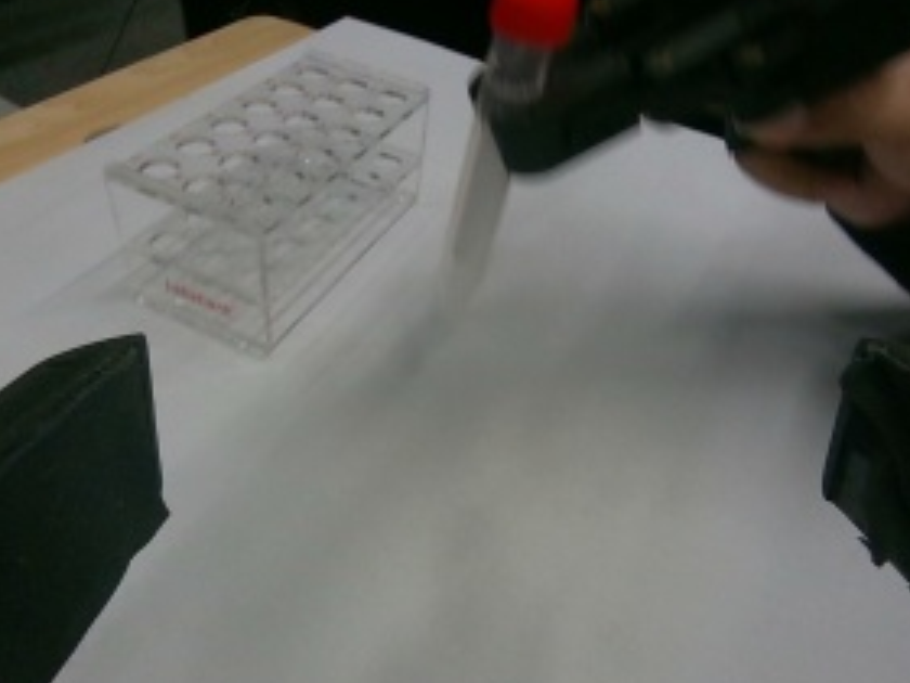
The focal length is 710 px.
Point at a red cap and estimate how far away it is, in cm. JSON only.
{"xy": [534, 11], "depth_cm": 17.7}
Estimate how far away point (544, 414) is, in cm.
31.8
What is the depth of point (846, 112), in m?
0.197
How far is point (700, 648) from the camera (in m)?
0.246
